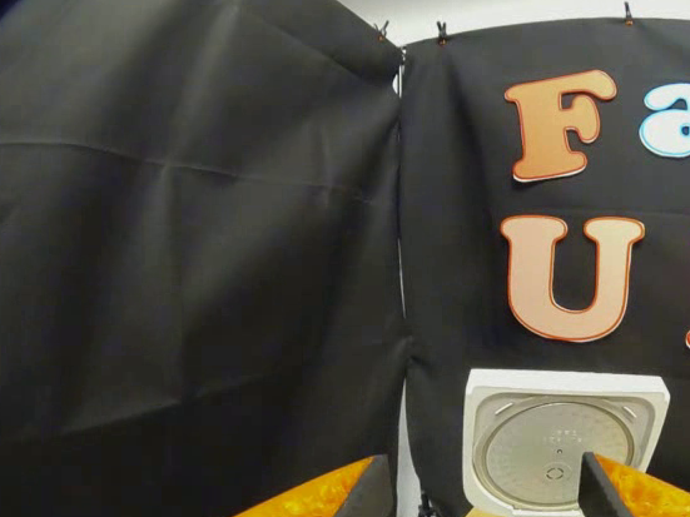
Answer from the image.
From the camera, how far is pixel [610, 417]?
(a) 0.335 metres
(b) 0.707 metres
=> a
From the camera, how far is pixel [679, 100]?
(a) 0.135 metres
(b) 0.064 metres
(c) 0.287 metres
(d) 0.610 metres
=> d
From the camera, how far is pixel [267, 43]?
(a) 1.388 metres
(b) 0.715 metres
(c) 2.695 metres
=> b
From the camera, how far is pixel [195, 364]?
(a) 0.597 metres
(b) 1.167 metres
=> a
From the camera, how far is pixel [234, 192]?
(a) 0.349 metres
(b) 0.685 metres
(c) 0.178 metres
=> b
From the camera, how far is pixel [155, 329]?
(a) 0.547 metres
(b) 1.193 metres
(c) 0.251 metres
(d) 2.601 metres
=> a
